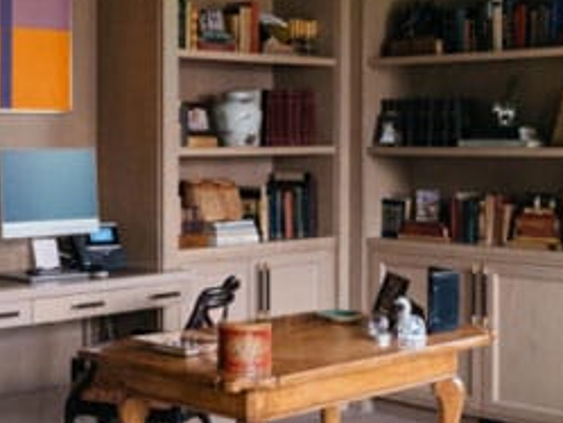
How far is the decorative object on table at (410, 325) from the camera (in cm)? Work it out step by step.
Opposite edges: (406, 296), (410, 349)
Physical size ≈ 15.6 cm
Apparent size = √((410 − 406)² + (349 − 296)²) = 53 px
Focal length ≈ 1240 px
Depth = focal length × physical size ÷ apparent size = 1240 × 15.6 ÷ 53 = 365.0 cm
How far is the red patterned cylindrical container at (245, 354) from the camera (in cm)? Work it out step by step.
Opposite edges: (245, 321), (245, 386)
Physical size ≈ 16.7 cm
Apparent size = 386 − 321 = 65 px
Depth = focal length × physical size ÷ apparent size = 1240 × 16.7 ÷ 65 = 318.6 cm
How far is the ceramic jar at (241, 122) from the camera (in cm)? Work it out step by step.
Opposite edges: (236, 90), (236, 148)
Physical size ≈ 26.7 cm
Apparent size = 148 − 90 = 58 px
Depth = focal length × physical size ÷ apparent size = 1240 × 26.7 ÷ 58 = 570.8 cm
